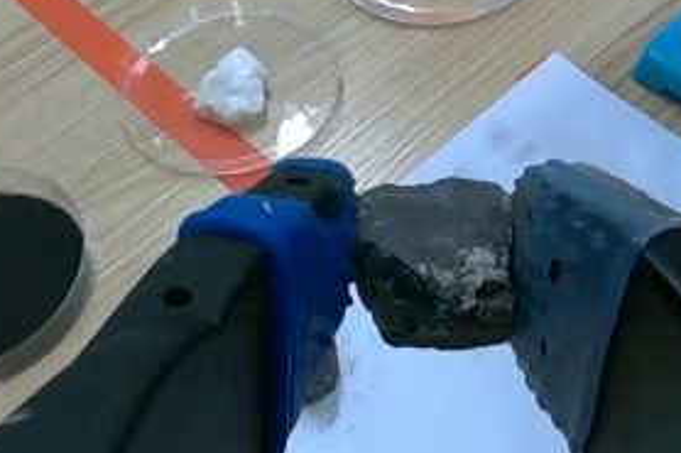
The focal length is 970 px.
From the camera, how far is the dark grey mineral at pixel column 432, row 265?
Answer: 13.5 centimeters
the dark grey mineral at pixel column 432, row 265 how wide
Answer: 2.2 centimeters
